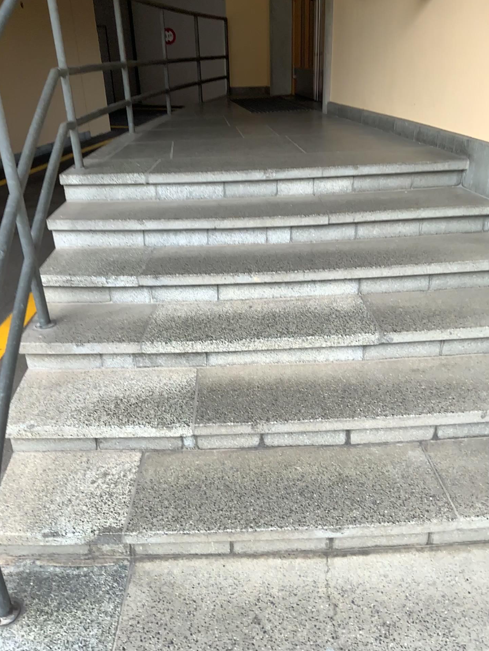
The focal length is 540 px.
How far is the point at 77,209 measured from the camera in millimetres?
2622

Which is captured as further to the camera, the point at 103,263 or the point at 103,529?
the point at 103,263

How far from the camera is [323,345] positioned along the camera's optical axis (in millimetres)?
2100

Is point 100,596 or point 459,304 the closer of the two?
point 100,596

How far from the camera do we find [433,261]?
7.82ft

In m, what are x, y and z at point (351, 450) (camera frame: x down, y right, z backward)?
(0.43, 0.37, -1.89)

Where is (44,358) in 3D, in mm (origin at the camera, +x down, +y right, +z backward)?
(132, -801, -2178)

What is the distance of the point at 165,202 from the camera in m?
2.67

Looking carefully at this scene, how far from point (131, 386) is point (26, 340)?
1.55 ft

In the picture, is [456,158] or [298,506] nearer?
[298,506]

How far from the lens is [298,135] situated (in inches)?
143

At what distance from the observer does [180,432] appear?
1829 millimetres

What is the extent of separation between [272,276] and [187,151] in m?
1.31

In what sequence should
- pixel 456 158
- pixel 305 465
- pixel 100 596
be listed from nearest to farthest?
pixel 100 596 → pixel 305 465 → pixel 456 158

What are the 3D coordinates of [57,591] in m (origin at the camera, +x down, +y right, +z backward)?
(0.77, -0.54, -1.59)

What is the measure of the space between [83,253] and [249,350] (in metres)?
0.93

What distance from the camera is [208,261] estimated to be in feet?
7.80

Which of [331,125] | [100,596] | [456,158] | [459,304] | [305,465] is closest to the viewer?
[100,596]

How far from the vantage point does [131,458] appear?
74.0 inches

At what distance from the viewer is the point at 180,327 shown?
217 centimetres

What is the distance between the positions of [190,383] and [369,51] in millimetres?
3034

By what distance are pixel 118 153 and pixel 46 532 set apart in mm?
2271

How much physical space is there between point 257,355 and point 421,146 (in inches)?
72.7
